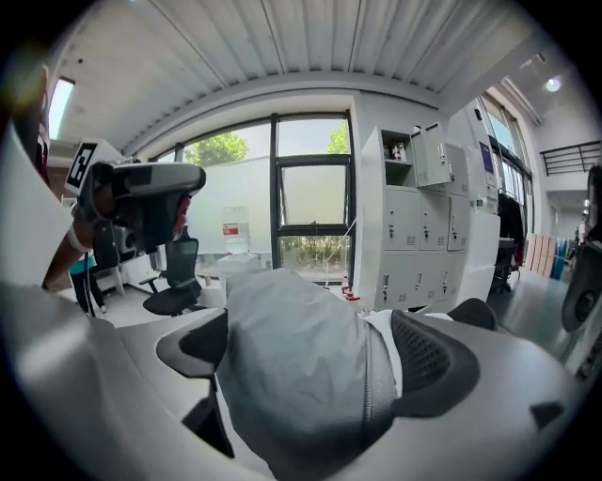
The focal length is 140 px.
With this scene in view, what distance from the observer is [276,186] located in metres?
1.745

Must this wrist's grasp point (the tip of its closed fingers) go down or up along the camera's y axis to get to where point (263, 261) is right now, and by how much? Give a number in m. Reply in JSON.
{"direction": "down", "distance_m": 0.212}

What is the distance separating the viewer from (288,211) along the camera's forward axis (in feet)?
6.170

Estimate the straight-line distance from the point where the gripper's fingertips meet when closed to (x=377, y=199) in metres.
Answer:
1.120

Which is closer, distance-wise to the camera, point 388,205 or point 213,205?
point 388,205

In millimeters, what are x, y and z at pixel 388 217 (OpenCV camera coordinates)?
(609, -183, 925)

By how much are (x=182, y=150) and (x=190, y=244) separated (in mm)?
1863

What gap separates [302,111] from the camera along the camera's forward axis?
1.544 meters

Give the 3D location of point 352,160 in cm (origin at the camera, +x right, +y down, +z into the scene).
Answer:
(61.1, -104.3, 159.8)

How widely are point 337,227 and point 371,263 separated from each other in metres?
0.786

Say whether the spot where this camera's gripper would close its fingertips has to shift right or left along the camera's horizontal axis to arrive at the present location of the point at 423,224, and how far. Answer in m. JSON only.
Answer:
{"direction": "right", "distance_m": 0.933}

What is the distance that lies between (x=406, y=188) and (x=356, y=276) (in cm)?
114.0

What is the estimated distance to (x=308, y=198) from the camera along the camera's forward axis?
1.826 m

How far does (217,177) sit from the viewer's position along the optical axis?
71.86 inches

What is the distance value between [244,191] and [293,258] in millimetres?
1168

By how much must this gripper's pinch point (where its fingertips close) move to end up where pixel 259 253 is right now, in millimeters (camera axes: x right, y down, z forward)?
(-618, 90, 1854)

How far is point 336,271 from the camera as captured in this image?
200.7cm

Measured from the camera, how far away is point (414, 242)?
3.078ft

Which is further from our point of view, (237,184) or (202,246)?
(202,246)

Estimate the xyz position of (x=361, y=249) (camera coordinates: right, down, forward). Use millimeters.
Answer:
(619, 68, 1461)

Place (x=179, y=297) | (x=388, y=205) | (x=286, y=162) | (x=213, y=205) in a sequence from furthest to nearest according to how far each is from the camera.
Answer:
(x=213, y=205) > (x=286, y=162) > (x=179, y=297) > (x=388, y=205)

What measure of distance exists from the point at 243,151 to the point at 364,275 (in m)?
2.217

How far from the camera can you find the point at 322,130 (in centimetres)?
162.6

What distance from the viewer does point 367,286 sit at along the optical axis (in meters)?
1.236

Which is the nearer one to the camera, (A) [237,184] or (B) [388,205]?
(B) [388,205]

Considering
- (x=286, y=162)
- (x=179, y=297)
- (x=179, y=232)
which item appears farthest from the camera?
(x=286, y=162)

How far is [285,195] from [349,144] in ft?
3.548
